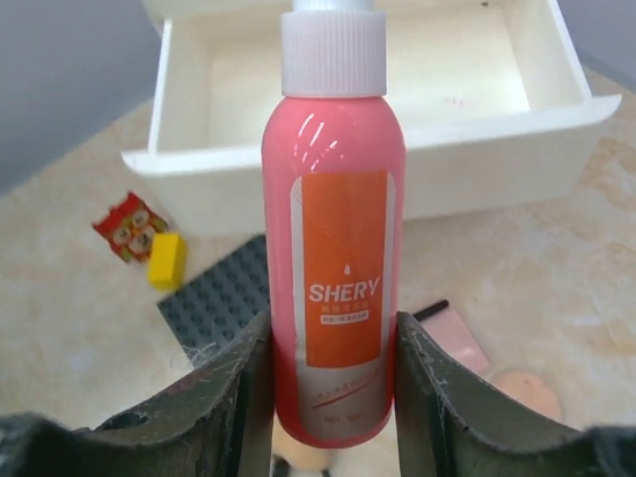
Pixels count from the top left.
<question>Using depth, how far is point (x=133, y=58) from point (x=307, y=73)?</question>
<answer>0.64 metres</answer>
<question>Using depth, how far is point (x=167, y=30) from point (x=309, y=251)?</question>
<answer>0.27 metres</answer>
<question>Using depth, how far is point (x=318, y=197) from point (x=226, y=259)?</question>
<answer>0.40 metres</answer>
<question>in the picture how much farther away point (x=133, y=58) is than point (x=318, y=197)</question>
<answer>0.56 metres</answer>
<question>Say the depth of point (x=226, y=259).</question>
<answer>0.49 metres</answer>
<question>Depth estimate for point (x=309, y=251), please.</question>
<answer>0.11 metres</answer>
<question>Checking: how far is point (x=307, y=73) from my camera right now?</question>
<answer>0.10 metres</answer>
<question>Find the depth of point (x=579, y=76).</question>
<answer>0.26 metres</answer>
